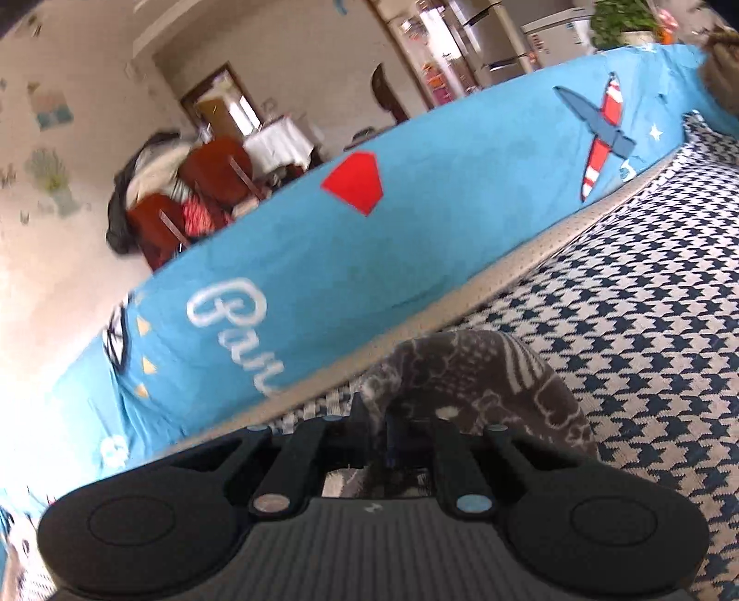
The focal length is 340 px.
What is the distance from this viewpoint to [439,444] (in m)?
0.080

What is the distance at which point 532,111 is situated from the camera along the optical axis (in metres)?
0.300

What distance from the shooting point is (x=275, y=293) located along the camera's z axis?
12.87 inches

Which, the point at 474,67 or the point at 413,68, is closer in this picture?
the point at 474,67

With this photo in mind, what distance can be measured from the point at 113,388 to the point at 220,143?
1.332 metres

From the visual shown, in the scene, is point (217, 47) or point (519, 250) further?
point (217, 47)

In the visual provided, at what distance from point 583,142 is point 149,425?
620 mm

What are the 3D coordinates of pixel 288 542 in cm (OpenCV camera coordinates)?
(-1.3, 3.6, 4.6)

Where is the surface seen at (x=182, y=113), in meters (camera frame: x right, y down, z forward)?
(-1.777, -1.920, 2.445)

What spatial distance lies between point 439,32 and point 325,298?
13.349 ft

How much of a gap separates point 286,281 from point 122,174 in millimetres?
1524

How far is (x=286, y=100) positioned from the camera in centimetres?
313.6

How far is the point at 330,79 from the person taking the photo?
300.4cm

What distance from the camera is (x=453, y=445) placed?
0.079 metres

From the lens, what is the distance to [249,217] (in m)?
0.326

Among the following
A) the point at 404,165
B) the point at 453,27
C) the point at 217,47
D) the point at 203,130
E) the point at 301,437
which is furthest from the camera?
the point at 203,130

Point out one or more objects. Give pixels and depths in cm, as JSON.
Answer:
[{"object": "blue cushion", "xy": [324, 259], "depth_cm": 32.3}]

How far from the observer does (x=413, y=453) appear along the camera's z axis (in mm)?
86
